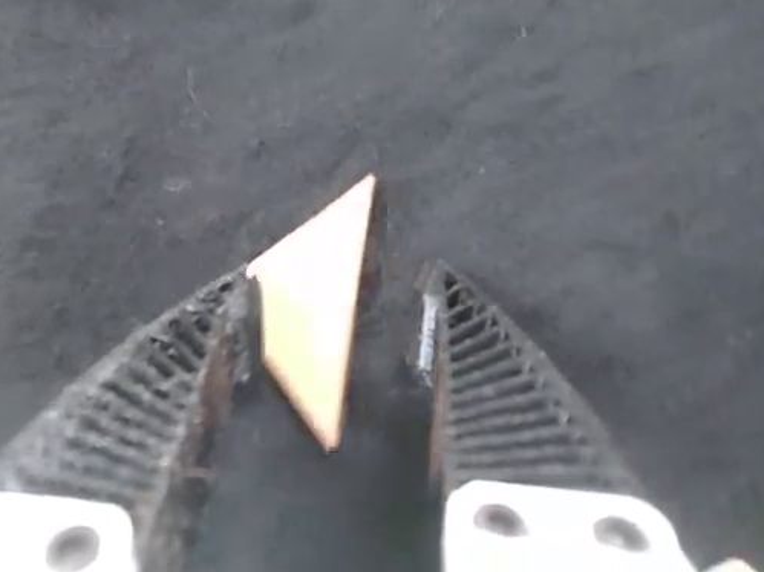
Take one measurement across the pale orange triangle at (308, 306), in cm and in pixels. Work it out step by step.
Actual size ≈ 1.6 cm
Opposite edges: (261, 300), (355, 313)
Apparent size = sqrt((355 - 261)^2 + (313 - 300)^2) = 95 px
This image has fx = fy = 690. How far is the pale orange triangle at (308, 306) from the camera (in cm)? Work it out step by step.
Distance from the camera = focal length * actual size / apparent size = 690 * 1.6 / 95 = 11.6 cm
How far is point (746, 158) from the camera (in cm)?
12.5
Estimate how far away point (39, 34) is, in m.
0.13
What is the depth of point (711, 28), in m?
0.12
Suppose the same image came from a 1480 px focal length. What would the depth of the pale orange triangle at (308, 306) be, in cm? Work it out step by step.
Distance from the camera = focal length * actual size / apparent size = 1480 * 1.6 / 95 = 24.9 cm
